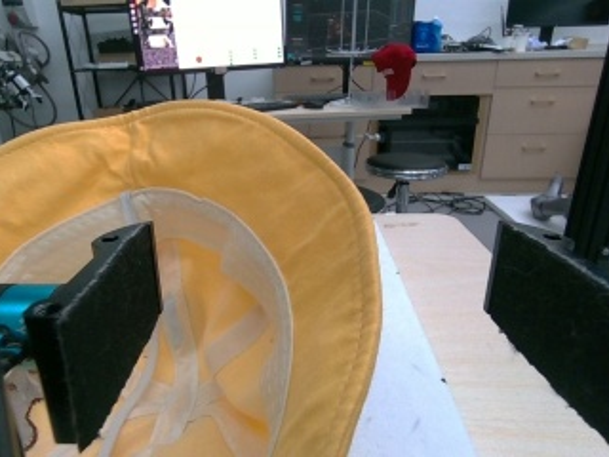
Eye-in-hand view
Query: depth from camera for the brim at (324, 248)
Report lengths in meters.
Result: 0.131
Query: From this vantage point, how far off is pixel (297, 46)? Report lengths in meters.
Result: 1.845
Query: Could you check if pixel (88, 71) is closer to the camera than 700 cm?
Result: Yes.
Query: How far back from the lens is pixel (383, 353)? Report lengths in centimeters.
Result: 26.5
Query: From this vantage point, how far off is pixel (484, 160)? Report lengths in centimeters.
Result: 278.0
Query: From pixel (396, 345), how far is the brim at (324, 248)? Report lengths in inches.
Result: 6.5
